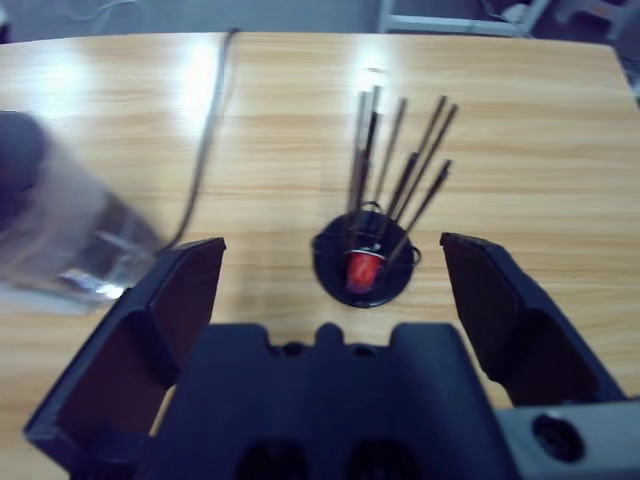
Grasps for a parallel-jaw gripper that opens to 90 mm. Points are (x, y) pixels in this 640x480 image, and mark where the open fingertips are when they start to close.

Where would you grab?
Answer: [[417, 191], [440, 203]]

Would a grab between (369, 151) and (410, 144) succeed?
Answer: Yes

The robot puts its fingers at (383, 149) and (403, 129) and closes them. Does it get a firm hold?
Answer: No

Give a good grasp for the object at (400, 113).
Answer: [[380, 142], [402, 148]]

